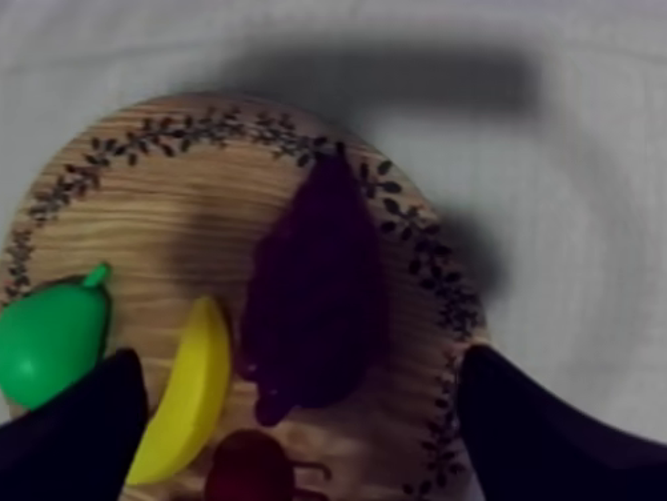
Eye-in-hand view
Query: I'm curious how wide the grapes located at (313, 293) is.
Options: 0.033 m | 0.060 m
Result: 0.060 m
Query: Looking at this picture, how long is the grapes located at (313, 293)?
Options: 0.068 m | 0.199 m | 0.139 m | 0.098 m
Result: 0.098 m
